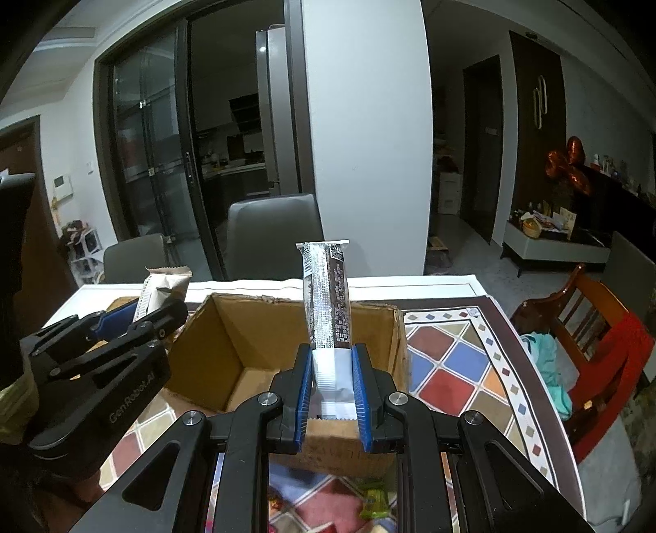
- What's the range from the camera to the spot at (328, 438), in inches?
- It's 5.8 in away.
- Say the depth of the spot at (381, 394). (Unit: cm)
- 8.5 cm from the camera.
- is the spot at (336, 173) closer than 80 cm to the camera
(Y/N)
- N
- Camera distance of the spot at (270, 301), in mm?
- I'd estimate 284 mm.
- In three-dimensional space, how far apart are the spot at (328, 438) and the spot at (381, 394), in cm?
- approx 9.2 cm
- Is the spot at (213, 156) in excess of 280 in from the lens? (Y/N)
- N
